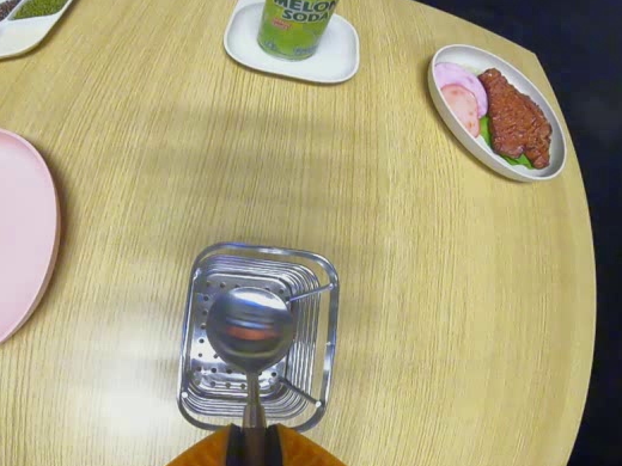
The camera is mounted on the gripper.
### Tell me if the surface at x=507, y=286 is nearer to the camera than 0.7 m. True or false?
true

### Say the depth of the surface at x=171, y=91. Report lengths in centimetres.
31.7 cm

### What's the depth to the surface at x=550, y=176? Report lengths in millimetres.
364 mm

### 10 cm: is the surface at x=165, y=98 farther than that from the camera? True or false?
true

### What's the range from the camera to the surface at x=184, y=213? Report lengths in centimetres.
28.6 cm

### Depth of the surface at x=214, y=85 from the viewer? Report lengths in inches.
13.0 in

